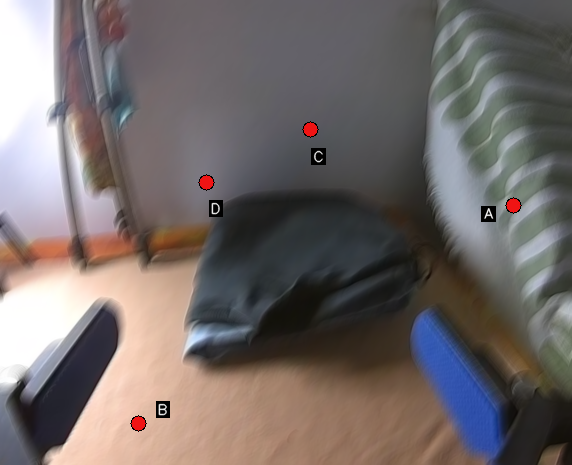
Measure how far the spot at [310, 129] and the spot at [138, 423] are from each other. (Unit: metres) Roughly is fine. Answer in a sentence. distance from the spot at [310, 129] to the spot at [138, 423] is roughly 0.47 m
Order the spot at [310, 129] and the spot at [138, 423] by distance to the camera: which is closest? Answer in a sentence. Depth-wise, of the spot at [310, 129] and the spot at [138, 423], the nearer is the spot at [138, 423].
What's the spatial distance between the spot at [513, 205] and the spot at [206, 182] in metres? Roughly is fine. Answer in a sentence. The 3D distance between the spot at [513, 205] and the spot at [206, 182] comes to 0.47 m.
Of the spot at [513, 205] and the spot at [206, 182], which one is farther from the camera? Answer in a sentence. Ranking the spot at [206, 182] and the spot at [513, 205] by depth, the farther comes out as the spot at [206, 182].
